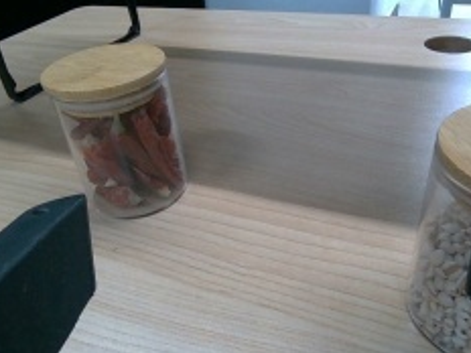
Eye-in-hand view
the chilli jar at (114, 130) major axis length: 10.1 cm
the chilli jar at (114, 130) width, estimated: 6.1 cm
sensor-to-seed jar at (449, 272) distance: 16.0 cm
